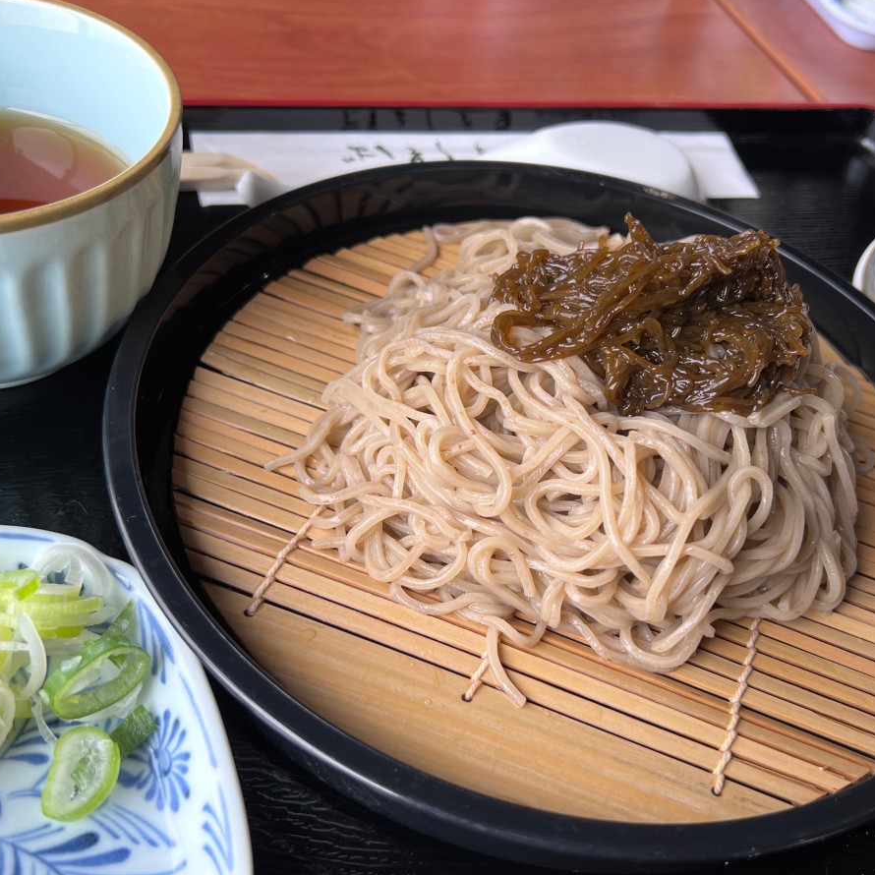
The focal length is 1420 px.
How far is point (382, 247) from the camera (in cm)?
42.0
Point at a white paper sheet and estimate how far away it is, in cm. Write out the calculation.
Location: (428, 147)
Endpoints: (191, 147), (742, 163)
Size in the image = √((742 − 191)² + (163 − 147)²) = 551 px
Actual size ≈ 18.3 cm
Distance from the camera = focal length × actual size / size in the image = 1420 × 18.3 / 551 = 47.2 cm
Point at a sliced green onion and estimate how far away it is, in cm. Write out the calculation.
Location: (97, 672)
Endpoints: (54, 713), (133, 618)
Size in the image = √((133 − 54)² + (713 − 618)²) = 124 px
Actual size ≈ 2.5 cm
Distance from the camera = focal length × actual size / size in the image = 1420 × 2.5 / 124 = 28.6 cm
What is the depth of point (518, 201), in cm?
43.3
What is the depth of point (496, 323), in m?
0.345
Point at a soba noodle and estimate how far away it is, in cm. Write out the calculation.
Location: (568, 481)
Endpoints: (326, 408), (853, 565)
Size in the image = √((853 − 326)² + (565 − 408)²) = 550 px
Actual size ≈ 13.3 cm
Distance from the camera = focal length × actual size / size in the image = 1420 × 13.3 / 550 = 34.3 cm
